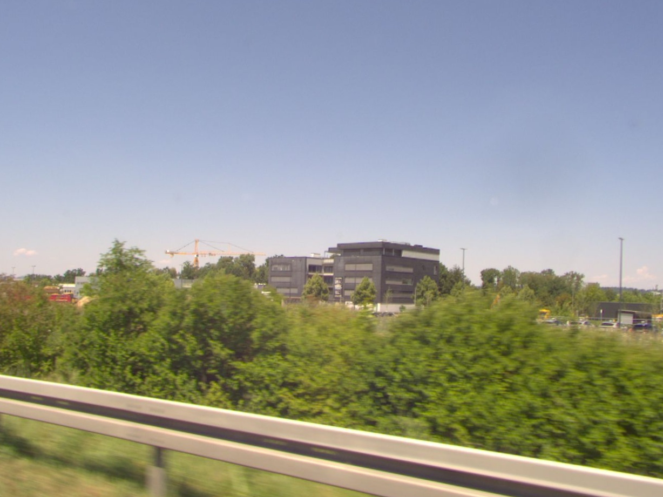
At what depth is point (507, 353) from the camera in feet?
42.6

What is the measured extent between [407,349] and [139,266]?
11947 millimetres

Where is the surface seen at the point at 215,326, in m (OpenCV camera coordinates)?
(-3.74, 2.42, 16.76)

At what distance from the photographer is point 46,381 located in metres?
21.6

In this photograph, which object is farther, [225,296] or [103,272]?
[103,272]

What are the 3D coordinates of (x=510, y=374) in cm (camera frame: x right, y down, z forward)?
(456, 310, 1374)

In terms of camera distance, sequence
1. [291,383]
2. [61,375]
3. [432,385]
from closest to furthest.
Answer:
[432,385] < [291,383] < [61,375]

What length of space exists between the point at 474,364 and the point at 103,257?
579 inches

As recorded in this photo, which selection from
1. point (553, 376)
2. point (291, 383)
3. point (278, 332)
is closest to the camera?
point (553, 376)

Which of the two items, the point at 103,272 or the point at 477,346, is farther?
the point at 103,272

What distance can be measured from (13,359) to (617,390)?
23258 millimetres

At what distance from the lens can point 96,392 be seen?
18.8 meters

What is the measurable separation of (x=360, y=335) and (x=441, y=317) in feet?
8.48

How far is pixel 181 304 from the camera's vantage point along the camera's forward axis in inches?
647

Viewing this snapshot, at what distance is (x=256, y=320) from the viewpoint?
16323mm

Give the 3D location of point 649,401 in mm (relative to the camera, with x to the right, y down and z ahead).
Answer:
(6416, 2996, 11042)

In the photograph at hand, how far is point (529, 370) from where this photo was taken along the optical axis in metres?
12.3

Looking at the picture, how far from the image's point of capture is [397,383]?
15.6 m

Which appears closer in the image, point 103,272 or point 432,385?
point 432,385

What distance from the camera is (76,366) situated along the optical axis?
1965cm

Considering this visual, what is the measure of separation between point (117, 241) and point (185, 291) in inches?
205

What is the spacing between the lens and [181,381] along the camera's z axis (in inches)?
660

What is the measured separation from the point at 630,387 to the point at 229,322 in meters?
10.5
